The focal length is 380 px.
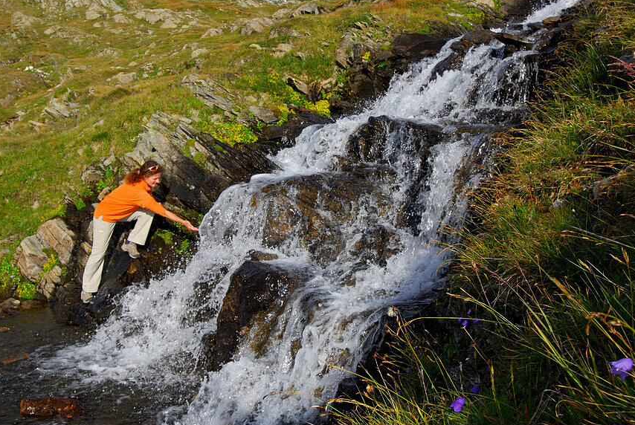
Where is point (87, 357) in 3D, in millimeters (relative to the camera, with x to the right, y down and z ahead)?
(-5450, 3414, 8907)

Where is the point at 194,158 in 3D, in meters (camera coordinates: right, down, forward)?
(-4.19, -1.84, 12.72)

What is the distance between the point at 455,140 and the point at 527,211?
600 cm

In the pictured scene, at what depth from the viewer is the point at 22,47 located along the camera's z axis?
5120 centimetres

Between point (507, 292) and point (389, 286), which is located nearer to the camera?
point (507, 292)

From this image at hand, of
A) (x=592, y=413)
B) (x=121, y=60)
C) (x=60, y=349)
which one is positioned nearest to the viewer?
(x=592, y=413)

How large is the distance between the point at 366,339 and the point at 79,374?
652 centimetres

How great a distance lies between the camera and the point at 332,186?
10895mm

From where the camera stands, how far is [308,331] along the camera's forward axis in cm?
669

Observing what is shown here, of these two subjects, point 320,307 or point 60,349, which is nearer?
point 320,307

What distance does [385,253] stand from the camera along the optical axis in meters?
9.15

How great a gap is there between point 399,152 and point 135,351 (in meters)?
9.04

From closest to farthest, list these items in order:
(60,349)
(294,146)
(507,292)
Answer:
(507,292), (60,349), (294,146)

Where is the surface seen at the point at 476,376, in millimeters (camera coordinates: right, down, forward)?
(1467, 1514, 3564)

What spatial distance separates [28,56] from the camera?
46583mm

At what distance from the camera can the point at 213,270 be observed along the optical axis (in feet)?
32.3

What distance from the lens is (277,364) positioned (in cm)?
682

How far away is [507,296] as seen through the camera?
3.53 metres

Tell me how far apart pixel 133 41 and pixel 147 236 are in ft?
176

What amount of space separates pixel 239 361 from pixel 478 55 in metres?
14.7

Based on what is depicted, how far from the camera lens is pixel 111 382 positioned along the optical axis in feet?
26.0

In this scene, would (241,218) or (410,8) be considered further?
(410,8)

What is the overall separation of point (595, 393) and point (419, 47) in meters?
19.8
